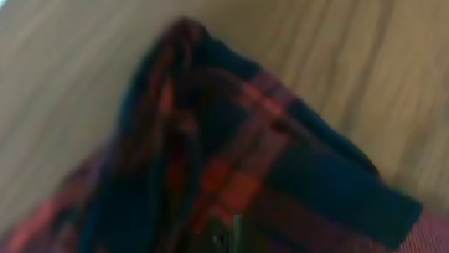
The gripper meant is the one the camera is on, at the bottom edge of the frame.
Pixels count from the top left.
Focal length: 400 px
> Along the gripper's forward direction, how far do the fingertips have left to the plaid garment at <221, 150>? No need to be exact.
7 cm
